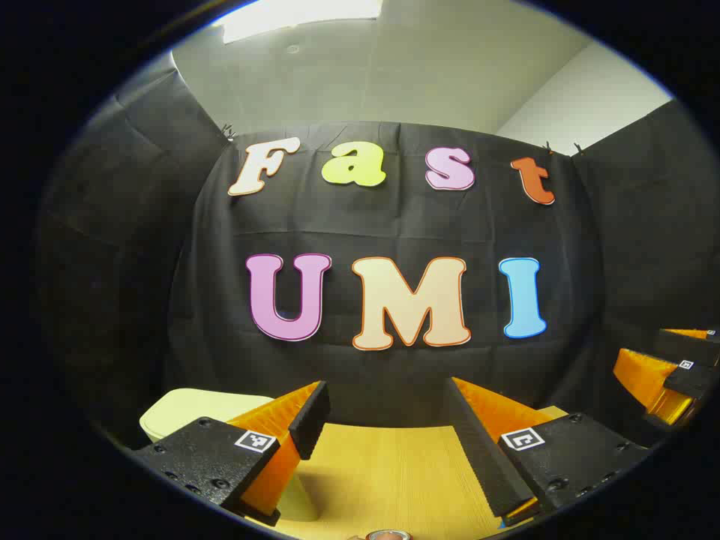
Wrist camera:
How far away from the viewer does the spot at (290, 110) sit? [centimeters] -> 155.2 centimeters
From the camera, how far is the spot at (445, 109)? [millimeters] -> 1452 millimeters
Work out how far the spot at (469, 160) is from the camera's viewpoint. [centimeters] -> 73.6 centimeters
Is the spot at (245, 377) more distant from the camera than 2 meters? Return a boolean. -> False
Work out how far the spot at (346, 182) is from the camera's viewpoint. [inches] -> 30.3 inches
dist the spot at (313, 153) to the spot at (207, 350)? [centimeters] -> 93.4 centimeters
